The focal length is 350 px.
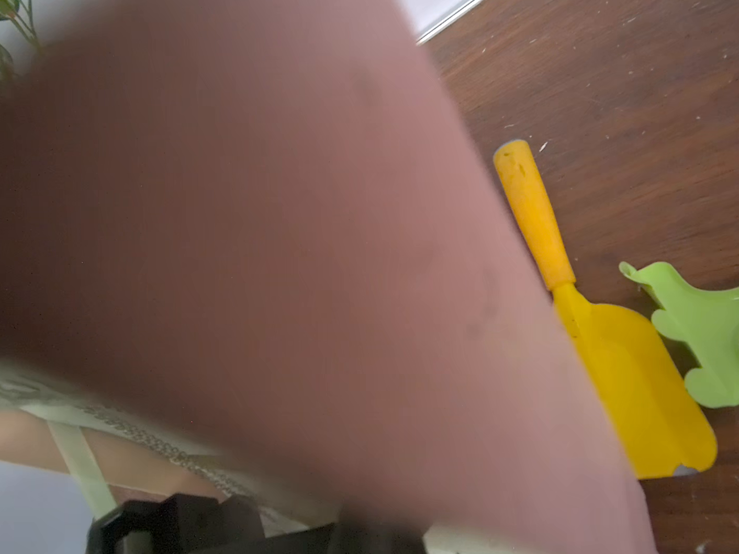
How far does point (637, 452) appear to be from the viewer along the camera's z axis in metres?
0.17

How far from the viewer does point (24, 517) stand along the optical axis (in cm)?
45.2

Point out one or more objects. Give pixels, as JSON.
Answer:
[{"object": "jewelry box", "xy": [281, 227]}]

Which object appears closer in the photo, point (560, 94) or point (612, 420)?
point (612, 420)

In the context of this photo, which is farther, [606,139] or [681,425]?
[606,139]

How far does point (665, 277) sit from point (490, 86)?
0.711ft

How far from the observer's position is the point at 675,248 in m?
0.21

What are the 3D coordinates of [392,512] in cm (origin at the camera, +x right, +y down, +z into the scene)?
(0.5, 4.5, 7.2)

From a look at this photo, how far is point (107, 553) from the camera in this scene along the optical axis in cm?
12.4

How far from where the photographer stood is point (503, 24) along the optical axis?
0.34 metres

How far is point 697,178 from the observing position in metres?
0.21

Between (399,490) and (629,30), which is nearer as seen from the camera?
(399,490)

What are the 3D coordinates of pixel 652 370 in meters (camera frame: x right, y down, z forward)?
(0.144, 0.044, 0.183)

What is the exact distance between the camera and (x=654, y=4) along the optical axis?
0.865 ft

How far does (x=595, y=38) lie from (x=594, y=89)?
0.161ft

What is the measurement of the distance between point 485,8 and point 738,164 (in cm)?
27.4

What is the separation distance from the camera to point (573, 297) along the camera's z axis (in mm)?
216

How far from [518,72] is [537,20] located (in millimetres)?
54
